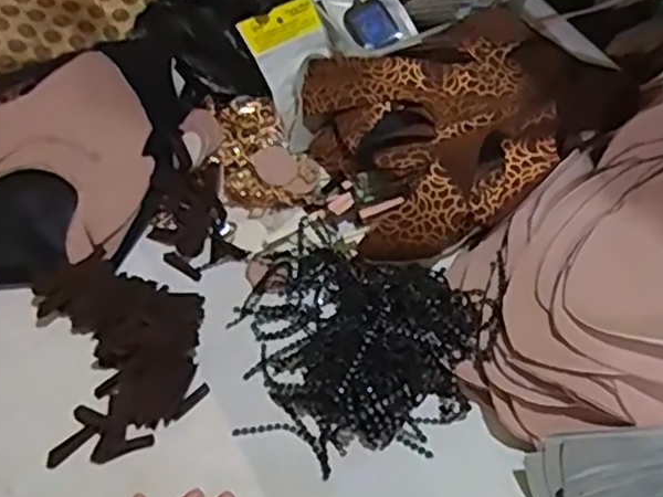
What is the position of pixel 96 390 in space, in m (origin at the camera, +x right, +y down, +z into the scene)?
(-0.163, 0.099, 0.528)

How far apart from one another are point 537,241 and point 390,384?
152mm

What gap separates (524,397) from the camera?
48.2 cm

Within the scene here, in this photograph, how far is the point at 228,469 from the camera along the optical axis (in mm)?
498

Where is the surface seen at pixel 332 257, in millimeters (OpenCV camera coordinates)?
(1, 7, 578)

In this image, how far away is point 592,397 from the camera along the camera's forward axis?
46.3 centimetres

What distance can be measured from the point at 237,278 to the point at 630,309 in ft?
0.949

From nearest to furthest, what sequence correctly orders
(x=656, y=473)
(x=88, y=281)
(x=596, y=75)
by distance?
(x=656, y=473) → (x=88, y=281) → (x=596, y=75)

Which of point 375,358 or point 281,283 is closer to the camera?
point 375,358

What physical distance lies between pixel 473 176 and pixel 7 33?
0.517m

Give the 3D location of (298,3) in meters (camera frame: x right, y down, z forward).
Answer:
(-0.028, -0.211, 0.631)

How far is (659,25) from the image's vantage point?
74.2 cm

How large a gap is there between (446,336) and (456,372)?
2.6 cm

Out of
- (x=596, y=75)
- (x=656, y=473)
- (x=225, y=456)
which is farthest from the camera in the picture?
(x=596, y=75)

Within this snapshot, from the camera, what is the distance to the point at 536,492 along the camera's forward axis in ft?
1.537

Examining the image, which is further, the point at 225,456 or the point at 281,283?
the point at 281,283

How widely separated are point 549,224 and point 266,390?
239 millimetres

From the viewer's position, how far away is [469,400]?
1.663 ft

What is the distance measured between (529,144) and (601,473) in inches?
9.38

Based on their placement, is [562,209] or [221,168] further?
[221,168]

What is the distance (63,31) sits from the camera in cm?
78.2

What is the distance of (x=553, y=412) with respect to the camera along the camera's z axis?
47.3cm

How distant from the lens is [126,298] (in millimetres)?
560
